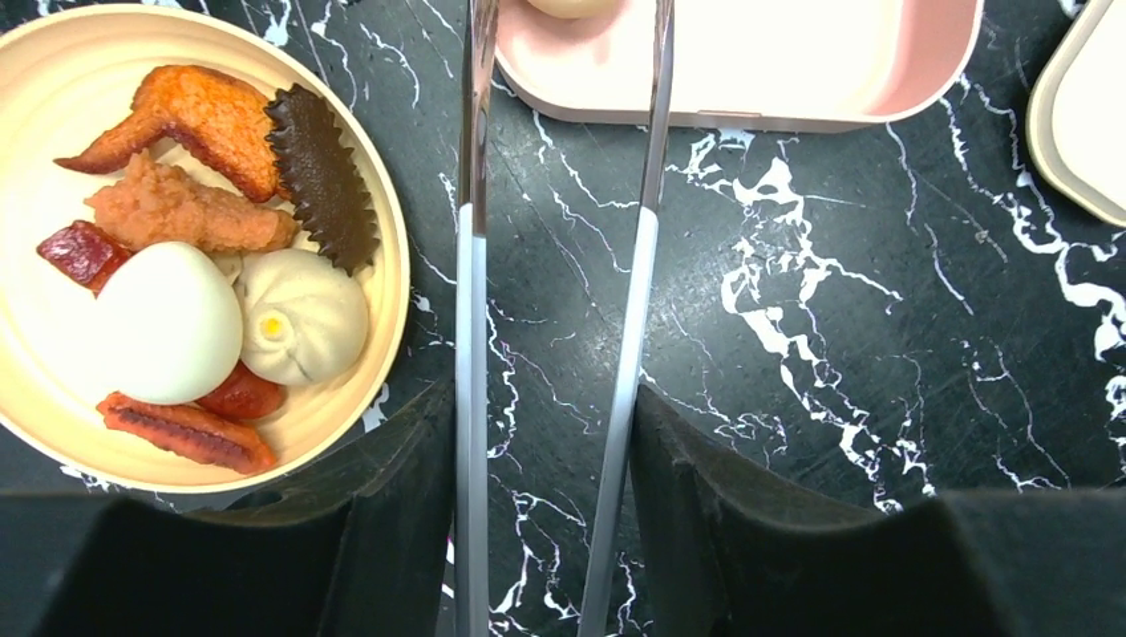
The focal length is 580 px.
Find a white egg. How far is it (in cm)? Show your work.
Location: (170, 315)
Endpoints: (151, 246), (185, 400)
Size in pixels = √((185 - 151)² + (400 - 246)²) = 158 px
Actual size ≈ 5.7 cm
Distance from the camera = focal length × actual size / size in pixels = 580 × 5.7 / 158 = 20.9 cm
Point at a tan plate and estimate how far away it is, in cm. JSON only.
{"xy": [80, 56], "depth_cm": 22.1}
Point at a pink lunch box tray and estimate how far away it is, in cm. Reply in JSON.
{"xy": [792, 65], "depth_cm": 25.3}
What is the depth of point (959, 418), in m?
0.29
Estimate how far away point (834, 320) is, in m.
0.28
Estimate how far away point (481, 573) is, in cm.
12.8
